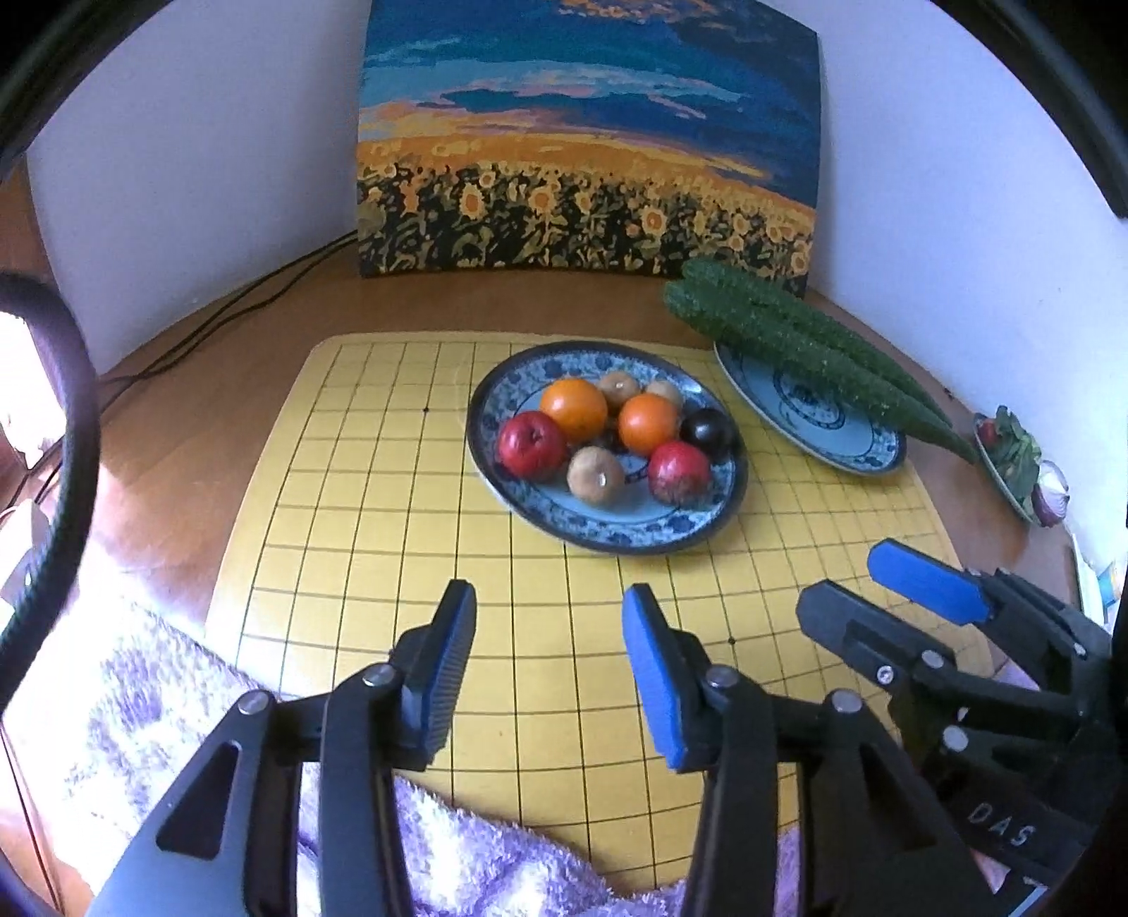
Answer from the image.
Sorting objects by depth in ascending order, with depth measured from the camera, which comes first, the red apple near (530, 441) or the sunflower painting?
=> the red apple
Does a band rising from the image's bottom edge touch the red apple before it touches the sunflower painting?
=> yes
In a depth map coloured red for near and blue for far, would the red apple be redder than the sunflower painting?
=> yes
